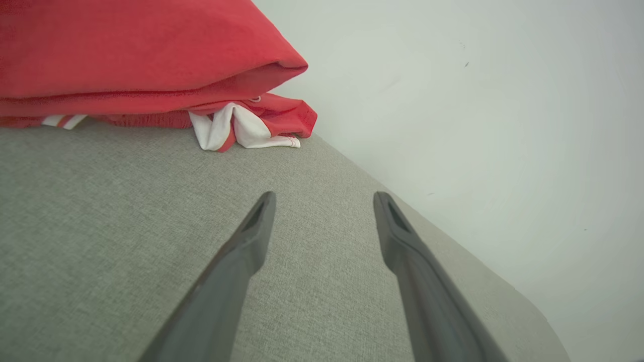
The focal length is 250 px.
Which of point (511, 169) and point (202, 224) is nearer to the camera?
point (202, 224)

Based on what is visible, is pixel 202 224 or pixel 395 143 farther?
pixel 395 143

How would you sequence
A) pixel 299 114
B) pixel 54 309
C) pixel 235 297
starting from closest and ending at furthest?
pixel 235 297
pixel 54 309
pixel 299 114

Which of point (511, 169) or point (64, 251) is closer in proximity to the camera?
point (64, 251)

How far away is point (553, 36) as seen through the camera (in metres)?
0.41

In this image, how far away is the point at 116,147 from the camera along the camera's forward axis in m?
0.17

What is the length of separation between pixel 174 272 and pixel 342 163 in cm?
27.4

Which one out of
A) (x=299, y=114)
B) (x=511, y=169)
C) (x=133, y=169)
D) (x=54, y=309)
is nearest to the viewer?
(x=54, y=309)

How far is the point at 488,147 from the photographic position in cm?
52.9

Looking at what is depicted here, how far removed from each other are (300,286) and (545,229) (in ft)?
2.42

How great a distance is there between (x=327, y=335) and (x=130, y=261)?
13.4 centimetres

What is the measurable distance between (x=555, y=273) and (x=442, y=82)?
0.68 m

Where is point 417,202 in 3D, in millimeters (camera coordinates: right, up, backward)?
(246, -73, -624)

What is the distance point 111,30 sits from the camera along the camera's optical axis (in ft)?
0.43

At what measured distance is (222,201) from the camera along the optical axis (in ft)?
0.63

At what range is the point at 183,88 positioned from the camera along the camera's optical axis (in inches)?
6.33

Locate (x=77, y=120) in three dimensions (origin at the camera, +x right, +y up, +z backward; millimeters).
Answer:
(-163, 36, -157)

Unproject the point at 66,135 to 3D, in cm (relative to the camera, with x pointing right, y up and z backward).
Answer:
(-17.1, 2.6, -15.6)

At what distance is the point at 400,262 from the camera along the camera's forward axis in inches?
3.06

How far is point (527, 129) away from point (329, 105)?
16.41 inches

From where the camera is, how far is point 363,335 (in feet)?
0.61

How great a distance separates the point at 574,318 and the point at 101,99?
1263mm

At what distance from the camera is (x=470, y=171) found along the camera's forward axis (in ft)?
1.85
